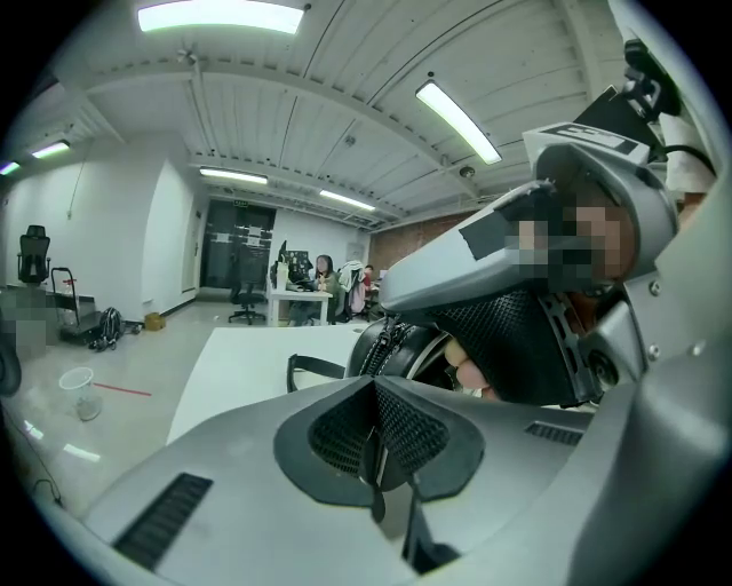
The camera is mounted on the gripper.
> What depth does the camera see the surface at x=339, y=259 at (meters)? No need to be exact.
4.78
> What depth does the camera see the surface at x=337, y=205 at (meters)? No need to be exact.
4.01
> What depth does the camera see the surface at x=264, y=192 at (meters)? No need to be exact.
3.28
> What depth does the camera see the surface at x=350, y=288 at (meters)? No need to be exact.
2.23
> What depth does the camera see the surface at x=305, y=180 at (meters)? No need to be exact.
2.91
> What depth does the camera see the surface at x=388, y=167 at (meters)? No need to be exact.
2.53
